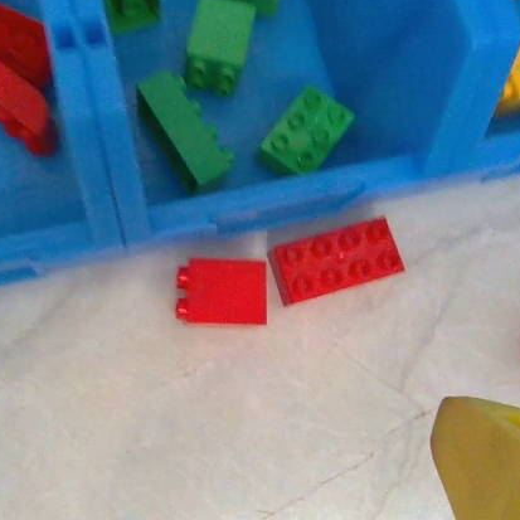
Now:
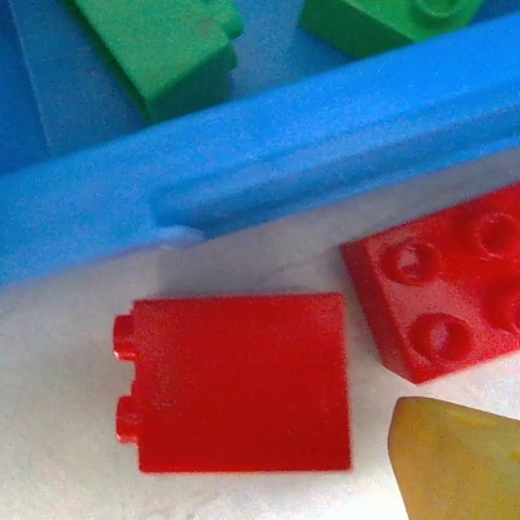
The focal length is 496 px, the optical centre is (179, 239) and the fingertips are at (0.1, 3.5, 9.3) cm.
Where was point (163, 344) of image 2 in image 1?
[199, 276]
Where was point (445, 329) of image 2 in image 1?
[304, 283]
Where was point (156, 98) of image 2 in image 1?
[202, 184]
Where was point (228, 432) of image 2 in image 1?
[221, 309]
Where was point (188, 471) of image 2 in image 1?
[205, 323]
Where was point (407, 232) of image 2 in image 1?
[293, 245]
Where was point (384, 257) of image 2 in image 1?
[284, 254]
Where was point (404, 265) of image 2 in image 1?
[291, 257]
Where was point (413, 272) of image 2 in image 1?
[294, 260]
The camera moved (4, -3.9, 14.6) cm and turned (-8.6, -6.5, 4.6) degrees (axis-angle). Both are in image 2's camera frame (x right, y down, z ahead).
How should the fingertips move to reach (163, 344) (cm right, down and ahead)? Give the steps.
In image 1: (199, 276)
Lens distortion: small
Without the rotation = (199, 276) rotated by (8.6, 6.5, -4.6) degrees = (256, 197)
Parallax in y = 197 - 344 = -147 px
Pixels from centre = 197 - 239 = -42 px
Depth = (focal length · move down - pixels from centre · move ahead) / parallax = (496 · (-3.9) - (-42) · 14.6) / (-147) = (-1934.4 - (-613.2)) / (-147) = -1321.2 / (-147) = 9.0 cm
Right of the camera = (x - centre x) · depth / focal length = (163 - 179) · 9.0 / 496 = -0.3 cm
Down from the camera = (y - centre y) · depth / focal length = (344 - 239) · 9.0 / 496 = 1.9 cm
Offset = (right, down, depth) - fingertips = (-0.3, 1.9, 9.0) - (0.1, 3.5, 9.3) = (-0.4, -1.6, -0.3) cm
If I closed now, would that point be between the fingertips? maybe
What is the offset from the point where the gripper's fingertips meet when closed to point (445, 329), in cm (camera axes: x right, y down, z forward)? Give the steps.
In image 1: (304, 283)
Lens distortion: small
Without the rotation = (304, 283) rotated by (8.6, 6.5, -4.6) degrees = (366, 196)
Parallax in y = 196 - 329 = -133 px
Pixels from centre = 196 - 239 = -43 px
Depth = (focal length · move down - pixels from centre · move ahead) / parallax = (496 · (-3.9) - (-43) · 14.6) / (-133) = (-1934.4 - (-627.8)) / (-133) = -1306.6 / (-133) = 9.8 cm
Right of the camera = (x - centre x) · depth / focal length = (445 - 179) · 9.8 / 496 = 5.3 cm
Down from the camera = (y - centre y) · depth / focal length = (329 - 239) · 9.8 / 496 = 1.8 cm
Offset = (right, down, depth) - fingertips = (5.3, 1.8, 9.8) - (0.1, 3.5, 9.3) = (5.2, -1.7, 0.5) cm
If I closed now, would that point be between the fingertips? no
